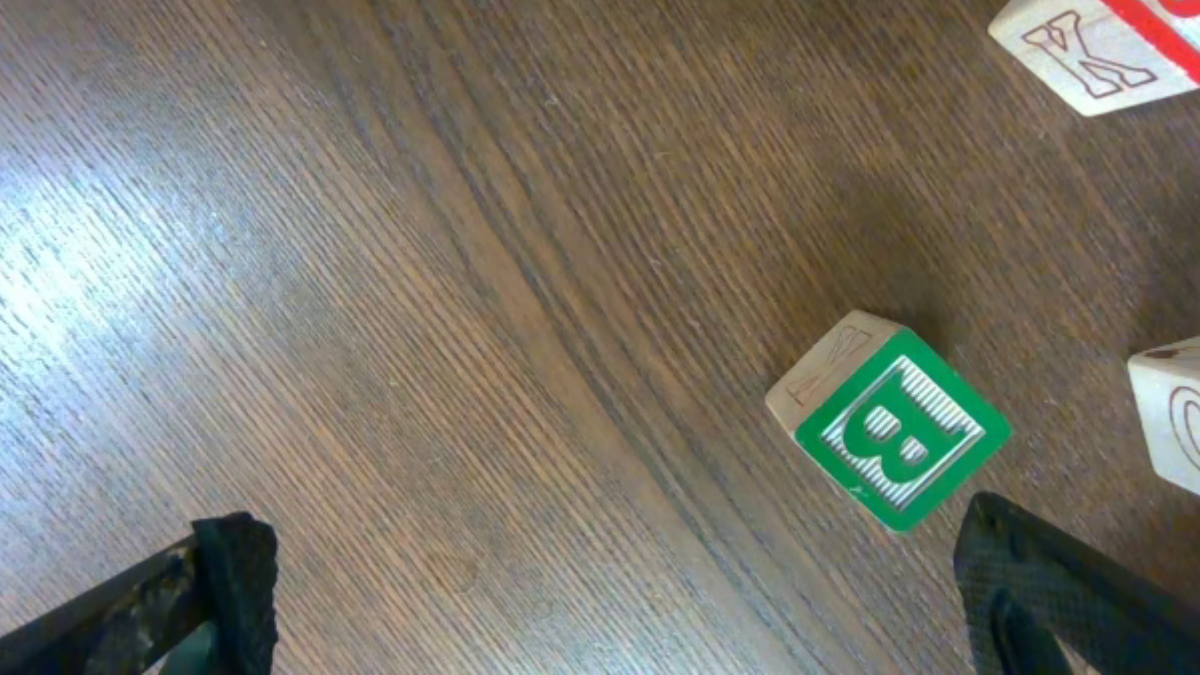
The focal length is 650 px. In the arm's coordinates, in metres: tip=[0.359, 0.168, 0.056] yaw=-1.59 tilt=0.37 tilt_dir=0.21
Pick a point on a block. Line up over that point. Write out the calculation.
Block: pixel (1118, 23)
Going straight down, the gripper lands at: (623, 402)
Error right in the image ≈ 0.111 m
Error up in the image ≈ 0.096 m
Image right, in the arm's axes = (cos(yaw), sin(yaw)) = (cos(-1.59), sin(-1.59)) = (-0.019, -1.000)
Image up, in the arm's axes = (-sin(yaw), cos(yaw)) = (1.000, -0.019)
Move = error right × image right + error up × image up = 0.111 × (-0.019, -1.000) + 0.096 × (1.000, -0.019) = (0.094, -0.113) m
Goal = tip + move = (0.359, 0.168) + (0.094, -0.113) = (0.453, 0.055) m
Distance to move = √(0.094² + (-0.113)²) = 0.147 m
Lined up already (within 0.02 m)? 0.147 ≥ 0.02, so no
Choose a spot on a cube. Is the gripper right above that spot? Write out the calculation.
Cube: pixel (878, 411)
Going straight down, the gripper lands at: (623, 402)
Error right in the image ≈ 0.063 m
Error up in the image ≈ 0.005 m
Image right, in the arm's axes = (cos(yaw), sin(yaw)) = (cos(-1.59), sin(-1.59)) = (-0.019, -1.000)
Image up, in the arm's axes = (-sin(yaw), cos(yaw)) = (1.000, -0.019)
Move = error right × image right + error up × image up = 0.063 × (-0.019, -1.000) + 0.005 × (1.000, -0.019) = (0.004, -0.063) m
Goal = tip + move = (0.359, 0.168) + (0.004, -0.063) = (0.363, 0.105) m
Distance to move = √(0.004² + (-0.063)²) = 0.063 m
Lined up (within 0.02 m)? 0.063 ≥ 0.02, so no
